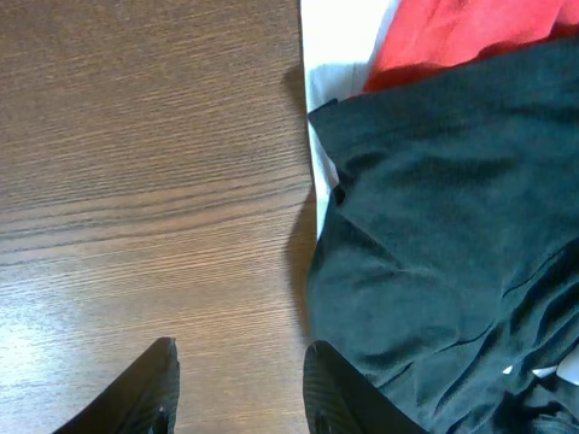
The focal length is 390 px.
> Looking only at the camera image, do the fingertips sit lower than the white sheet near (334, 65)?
Yes
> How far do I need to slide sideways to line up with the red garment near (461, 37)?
Right by 10.6 centimeters
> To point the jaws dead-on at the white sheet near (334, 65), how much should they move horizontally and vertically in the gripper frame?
Right by 4.8 centimeters and up by 5.8 centimeters
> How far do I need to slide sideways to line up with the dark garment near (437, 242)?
Right by 10.3 centimeters
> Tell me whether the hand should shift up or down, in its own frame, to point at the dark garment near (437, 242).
Down
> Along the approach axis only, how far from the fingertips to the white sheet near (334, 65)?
~14.6 centimeters
